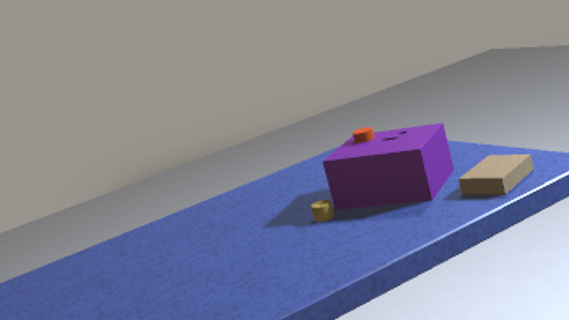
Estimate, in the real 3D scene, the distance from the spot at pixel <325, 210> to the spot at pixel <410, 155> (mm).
133 millimetres
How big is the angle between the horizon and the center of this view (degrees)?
14 degrees
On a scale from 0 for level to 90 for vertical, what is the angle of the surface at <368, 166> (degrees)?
90 degrees
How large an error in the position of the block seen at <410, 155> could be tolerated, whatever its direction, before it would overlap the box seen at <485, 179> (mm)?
36 millimetres
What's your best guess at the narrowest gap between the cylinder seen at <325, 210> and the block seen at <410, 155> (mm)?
15 millimetres
